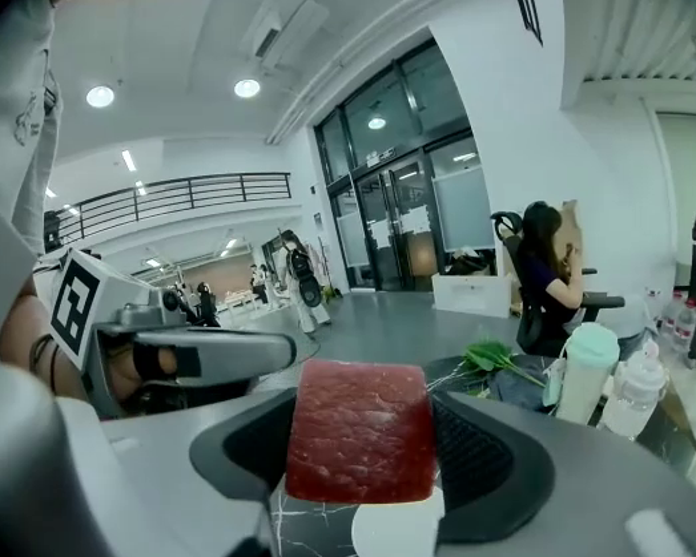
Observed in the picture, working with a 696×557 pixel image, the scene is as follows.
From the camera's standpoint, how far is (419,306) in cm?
308.2

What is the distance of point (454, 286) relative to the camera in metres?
2.449

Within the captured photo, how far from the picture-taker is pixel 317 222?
202.73 inches

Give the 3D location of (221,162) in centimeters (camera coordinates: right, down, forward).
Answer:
(-324.3, -294.7, 437.5)

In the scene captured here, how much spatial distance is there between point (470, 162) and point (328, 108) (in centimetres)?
354.2

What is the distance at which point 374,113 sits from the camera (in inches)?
137.14

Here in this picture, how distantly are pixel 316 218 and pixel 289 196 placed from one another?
1.291 meters

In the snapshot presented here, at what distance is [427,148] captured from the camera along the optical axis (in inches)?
114.73

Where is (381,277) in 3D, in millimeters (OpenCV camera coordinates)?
(751, -35, 4493)

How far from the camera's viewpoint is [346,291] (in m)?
5.258

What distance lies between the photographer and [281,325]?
3.976 m

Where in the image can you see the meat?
[359,430]

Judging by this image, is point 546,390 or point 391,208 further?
point 391,208

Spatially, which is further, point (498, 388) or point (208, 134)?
point (208, 134)

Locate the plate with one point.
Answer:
(397, 540)

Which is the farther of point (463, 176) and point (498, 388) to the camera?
point (463, 176)

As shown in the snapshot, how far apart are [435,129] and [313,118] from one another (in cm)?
317.9

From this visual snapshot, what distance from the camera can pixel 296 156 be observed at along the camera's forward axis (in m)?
5.078

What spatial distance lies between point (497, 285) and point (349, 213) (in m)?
3.641
